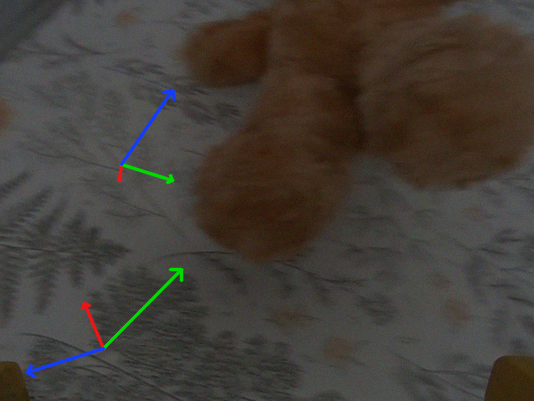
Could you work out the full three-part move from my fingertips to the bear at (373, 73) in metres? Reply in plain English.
Estimate: 0.045 metres to the right, 0.039 metres up and 0.117 metres forward.
